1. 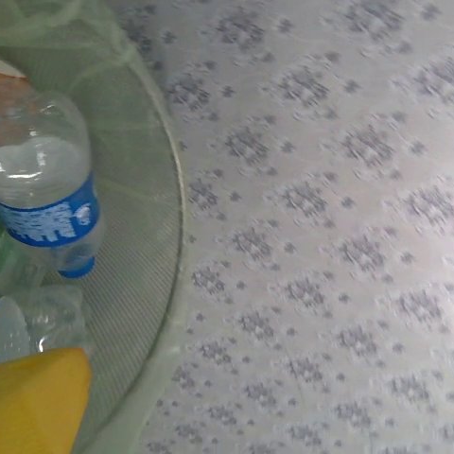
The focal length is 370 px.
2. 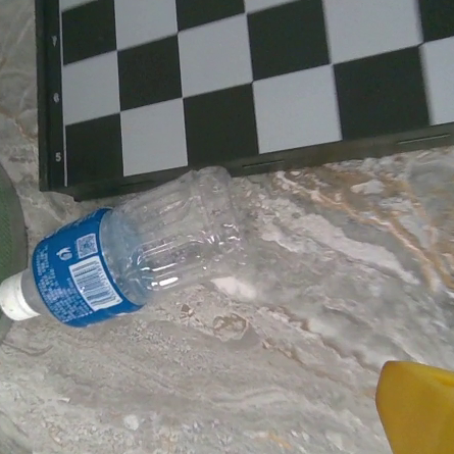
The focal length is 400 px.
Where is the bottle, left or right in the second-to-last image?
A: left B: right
A
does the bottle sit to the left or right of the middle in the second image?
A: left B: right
A
